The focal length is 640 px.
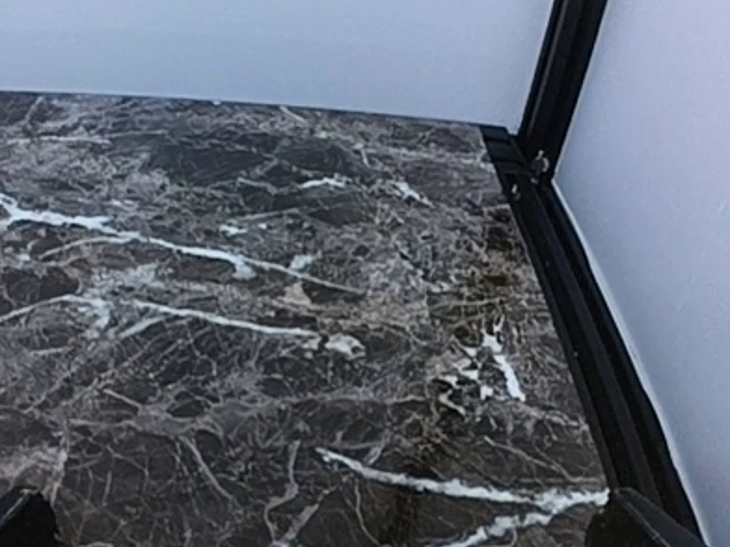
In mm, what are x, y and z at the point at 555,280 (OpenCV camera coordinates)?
(112, 5, 364)

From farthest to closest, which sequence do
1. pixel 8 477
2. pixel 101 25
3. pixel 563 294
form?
1. pixel 101 25
2. pixel 563 294
3. pixel 8 477

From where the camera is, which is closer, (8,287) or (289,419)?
(289,419)

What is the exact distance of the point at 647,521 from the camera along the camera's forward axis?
0.278 ft

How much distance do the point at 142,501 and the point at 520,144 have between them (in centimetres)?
39.8

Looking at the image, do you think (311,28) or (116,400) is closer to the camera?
(116,400)

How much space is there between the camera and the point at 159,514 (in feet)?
0.67

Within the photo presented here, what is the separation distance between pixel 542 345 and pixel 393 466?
3.99 inches

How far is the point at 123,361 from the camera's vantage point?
0.823 feet

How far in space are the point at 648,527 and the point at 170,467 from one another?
7.02 inches

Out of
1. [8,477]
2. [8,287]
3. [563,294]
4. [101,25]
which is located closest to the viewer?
[8,477]

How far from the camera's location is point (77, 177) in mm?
339

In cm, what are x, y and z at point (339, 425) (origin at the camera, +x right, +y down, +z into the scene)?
(-0.9, 5.9, 24.6)

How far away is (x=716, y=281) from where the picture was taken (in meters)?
0.29

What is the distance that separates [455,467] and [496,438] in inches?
0.94

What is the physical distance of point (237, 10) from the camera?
1.374 feet

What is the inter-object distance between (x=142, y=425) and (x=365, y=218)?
171mm

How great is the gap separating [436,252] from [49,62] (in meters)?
0.33

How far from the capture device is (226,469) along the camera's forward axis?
0.22 meters

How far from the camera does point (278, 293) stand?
0.972 ft

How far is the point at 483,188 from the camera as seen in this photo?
389 mm

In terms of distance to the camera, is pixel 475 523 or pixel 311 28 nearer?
pixel 475 523

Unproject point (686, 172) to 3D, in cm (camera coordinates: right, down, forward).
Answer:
(18.0, -5.3, 32.3)
